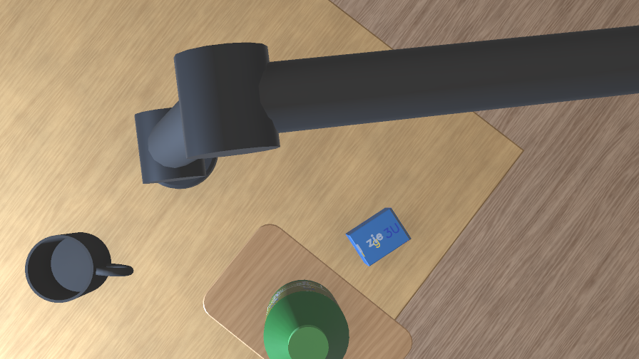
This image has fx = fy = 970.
ok so the bottle at (305, 323) and the box at (378, 236), which one is further away from the camera in this shot -> The box
What's the depth to the mug at (70, 266)? -> 4.0 feet
Please report the distance between the lens and the spot at (303, 7). -> 4.0 feet
